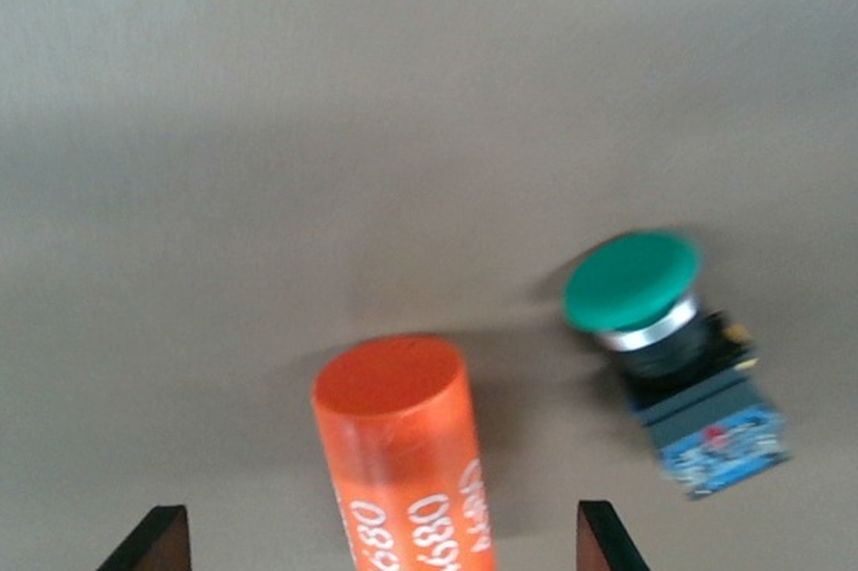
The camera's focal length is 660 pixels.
Query: I need the offset from my fingertips to the green-capped button at column 665, row 347 along my own left/right, up/down and forward/back axes.
Result: Right: 76 mm, up: 39 mm and forward: 22 mm
Query: How far must the arm move sideways so the gripper is aligned with the orange numbered cylinder at column 403, row 480?
Result: Right: 3 mm
Query: The orange numbered cylinder at column 403, row 480: still ahead of the fingertips after they advance 39 mm in the direction they face? True or false?
Result: False
